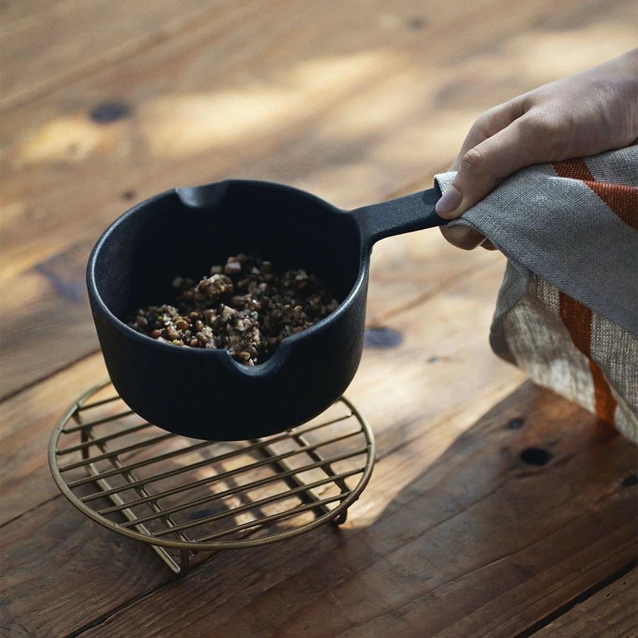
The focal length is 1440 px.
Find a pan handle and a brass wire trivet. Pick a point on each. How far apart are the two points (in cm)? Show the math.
Pan handle: pixel (399, 216), depth: about 76.1 cm
Brass wire trivet: pixel (207, 476), depth: about 83.8 cm
Offset in the image plane: about 18.1 cm
Depth offset = 83.8 - 76.1 = 7.7 cm
Distance = sqrt(offset in the image plane^2 + depth offset^2) = sqrt(18.1^2 + 7.7^2) = 19.7 cm
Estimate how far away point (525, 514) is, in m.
0.81
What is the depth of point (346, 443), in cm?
86.1
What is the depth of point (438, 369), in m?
0.91
